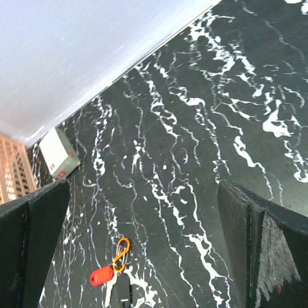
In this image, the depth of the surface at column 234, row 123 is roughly 37.3 centimetres.
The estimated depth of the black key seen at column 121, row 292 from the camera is 37.1 centimetres.
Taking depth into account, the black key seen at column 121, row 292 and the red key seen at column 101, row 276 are 4.5 centimetres apart.
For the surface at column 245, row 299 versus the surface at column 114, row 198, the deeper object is the surface at column 114, row 198.
